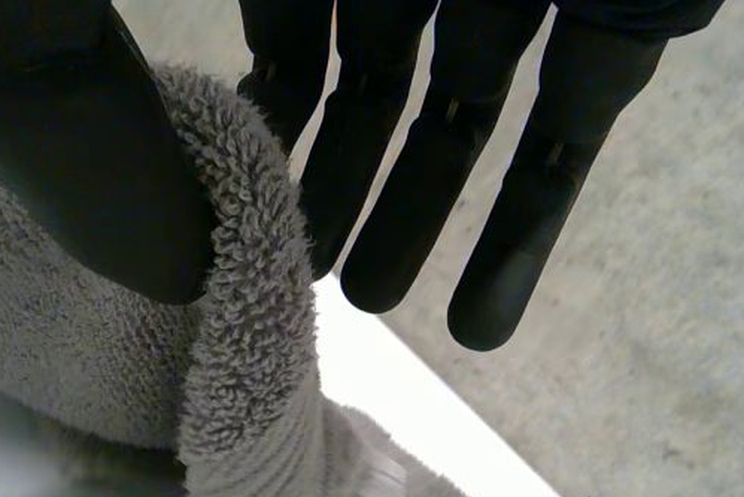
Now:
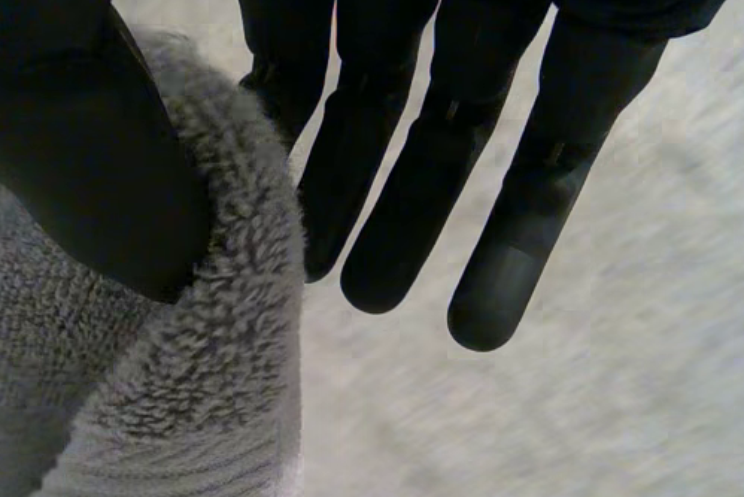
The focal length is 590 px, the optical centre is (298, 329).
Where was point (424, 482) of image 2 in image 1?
[702, 408]
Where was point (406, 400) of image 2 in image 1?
[668, 312]
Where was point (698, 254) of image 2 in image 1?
out of view
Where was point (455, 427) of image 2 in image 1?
[741, 337]
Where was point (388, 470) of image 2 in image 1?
[651, 398]
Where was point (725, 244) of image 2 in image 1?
out of view
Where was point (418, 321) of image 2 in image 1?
[677, 214]
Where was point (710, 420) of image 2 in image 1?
out of view
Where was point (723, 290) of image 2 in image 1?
out of view
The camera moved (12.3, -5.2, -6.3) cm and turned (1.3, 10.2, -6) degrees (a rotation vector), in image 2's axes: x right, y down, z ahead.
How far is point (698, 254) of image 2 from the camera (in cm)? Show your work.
In image 1: out of view, so can't triangulate
Depth ≈ 57.7 cm
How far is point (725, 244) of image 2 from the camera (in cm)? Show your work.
In image 1: out of view, so can't triangulate
Depth ≈ 57.1 cm
